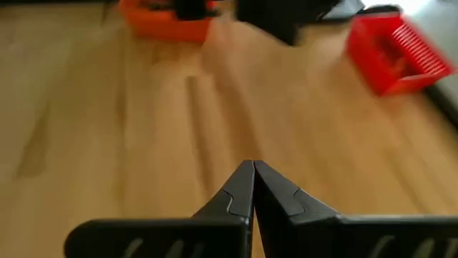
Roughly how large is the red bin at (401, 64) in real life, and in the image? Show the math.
Real span ≈ 16.6 cm
Edge pixels: (354, 18), (423, 88)
Span in pixels = √((423 − 354)² + (88 − 18)²) = 98 px
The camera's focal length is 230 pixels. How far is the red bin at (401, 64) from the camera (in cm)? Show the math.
Depth = focal length × real span ÷ span in pixels = 230 × 16.6 ÷ 98 = 39.0 cm
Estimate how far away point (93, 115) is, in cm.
32.0
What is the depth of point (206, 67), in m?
0.389
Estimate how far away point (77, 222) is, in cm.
25.0
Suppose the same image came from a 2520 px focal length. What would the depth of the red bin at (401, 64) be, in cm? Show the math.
Depth = focal length × real span ÷ span in pixels = 2520 × 16.6 ÷ 98 = 426.9 cm
